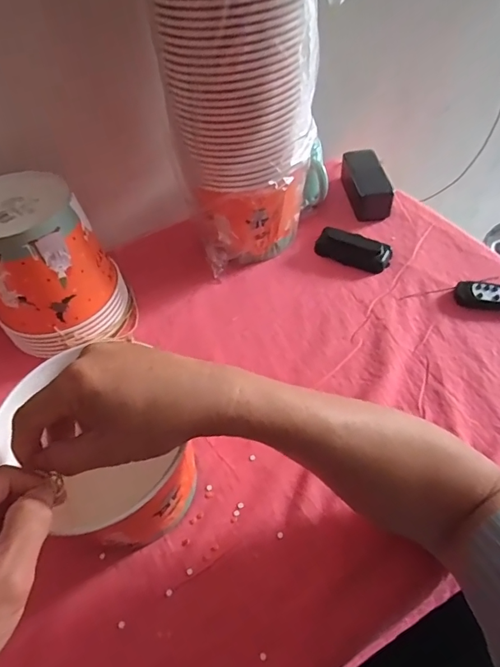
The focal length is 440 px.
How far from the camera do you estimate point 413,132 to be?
1.037 metres

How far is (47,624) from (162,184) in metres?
0.587

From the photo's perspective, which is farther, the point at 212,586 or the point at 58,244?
the point at 58,244

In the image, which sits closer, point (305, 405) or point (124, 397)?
point (124, 397)

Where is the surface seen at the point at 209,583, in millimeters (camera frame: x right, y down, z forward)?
(-37, 226, 399)

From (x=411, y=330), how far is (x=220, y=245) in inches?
10.88

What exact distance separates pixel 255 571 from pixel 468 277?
18.89 inches

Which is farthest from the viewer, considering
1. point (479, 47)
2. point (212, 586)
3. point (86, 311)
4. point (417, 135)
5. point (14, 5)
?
point (417, 135)

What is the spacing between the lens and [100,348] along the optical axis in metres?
0.292

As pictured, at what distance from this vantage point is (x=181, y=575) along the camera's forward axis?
0.400m

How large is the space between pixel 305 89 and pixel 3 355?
1.611 feet

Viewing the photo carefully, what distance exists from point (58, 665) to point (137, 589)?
0.257 feet

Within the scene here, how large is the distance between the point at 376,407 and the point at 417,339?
0.226 meters

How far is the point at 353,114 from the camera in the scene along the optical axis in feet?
3.762

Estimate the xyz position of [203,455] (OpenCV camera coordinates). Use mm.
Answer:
(-50, 131, 472)

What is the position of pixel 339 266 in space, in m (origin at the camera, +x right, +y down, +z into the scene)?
(0.130, -0.097, 0.637)

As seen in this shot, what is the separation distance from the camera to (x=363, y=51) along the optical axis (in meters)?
1.027

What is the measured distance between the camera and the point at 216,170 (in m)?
0.533

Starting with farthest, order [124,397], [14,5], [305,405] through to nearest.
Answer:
[14,5]
[305,405]
[124,397]

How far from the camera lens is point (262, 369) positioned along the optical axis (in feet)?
1.770

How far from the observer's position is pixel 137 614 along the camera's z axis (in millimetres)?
385

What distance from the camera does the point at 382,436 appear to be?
1.090 ft

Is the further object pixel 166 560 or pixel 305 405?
pixel 166 560
